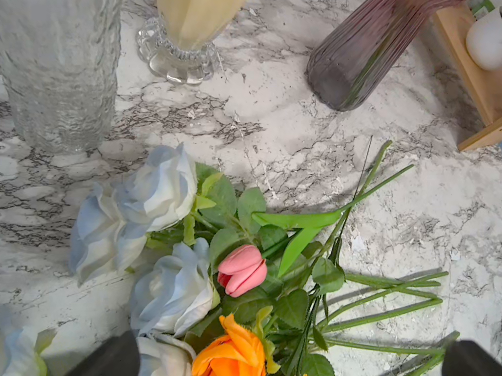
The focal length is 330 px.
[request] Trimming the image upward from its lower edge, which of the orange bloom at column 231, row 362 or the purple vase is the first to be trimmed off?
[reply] The orange bloom
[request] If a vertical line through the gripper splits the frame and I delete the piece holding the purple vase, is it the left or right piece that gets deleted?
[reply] Right
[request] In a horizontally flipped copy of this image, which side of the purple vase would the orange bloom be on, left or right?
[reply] Right
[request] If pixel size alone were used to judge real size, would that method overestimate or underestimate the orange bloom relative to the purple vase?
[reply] Overestimate
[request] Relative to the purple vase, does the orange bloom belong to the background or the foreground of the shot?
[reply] The foreground
